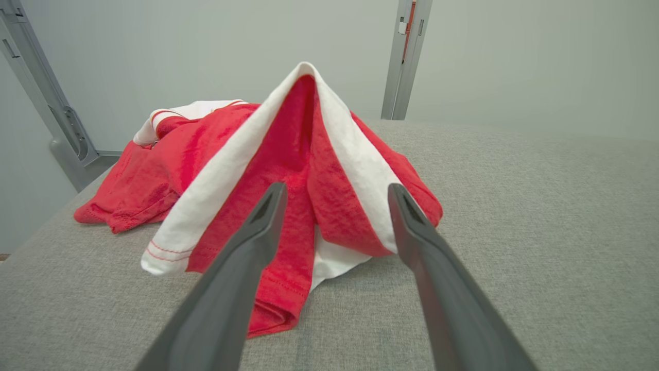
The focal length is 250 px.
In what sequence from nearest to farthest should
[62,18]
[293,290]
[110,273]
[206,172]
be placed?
1. [206,172]
2. [293,290]
3. [110,273]
4. [62,18]

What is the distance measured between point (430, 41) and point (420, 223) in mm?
689

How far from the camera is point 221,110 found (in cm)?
26.9

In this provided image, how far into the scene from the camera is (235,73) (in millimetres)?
701

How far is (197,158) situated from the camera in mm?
218

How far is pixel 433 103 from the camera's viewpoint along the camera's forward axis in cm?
72.0

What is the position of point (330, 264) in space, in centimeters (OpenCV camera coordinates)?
(0.1, 6.0, 17.2)

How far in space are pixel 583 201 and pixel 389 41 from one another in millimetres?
539

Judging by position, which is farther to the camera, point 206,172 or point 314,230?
point 314,230

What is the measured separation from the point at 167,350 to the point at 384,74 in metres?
0.729

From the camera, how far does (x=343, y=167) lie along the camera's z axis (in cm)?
14.0

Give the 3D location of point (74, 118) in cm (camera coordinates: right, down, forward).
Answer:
(-83.9, -19.5, 78.7)

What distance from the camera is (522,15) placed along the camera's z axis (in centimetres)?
57.7

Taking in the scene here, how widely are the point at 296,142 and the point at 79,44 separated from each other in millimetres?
924

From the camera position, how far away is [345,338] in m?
0.157

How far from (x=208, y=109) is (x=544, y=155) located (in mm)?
458

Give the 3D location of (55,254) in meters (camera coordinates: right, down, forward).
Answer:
(-0.234, 0.066, 0.201)

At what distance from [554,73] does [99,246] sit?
0.979m

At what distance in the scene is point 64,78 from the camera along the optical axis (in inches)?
28.48

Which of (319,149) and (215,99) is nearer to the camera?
(319,149)

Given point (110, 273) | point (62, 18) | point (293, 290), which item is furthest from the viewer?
point (62, 18)

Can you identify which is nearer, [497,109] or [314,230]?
[314,230]

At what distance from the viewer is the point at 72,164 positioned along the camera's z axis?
0.608m
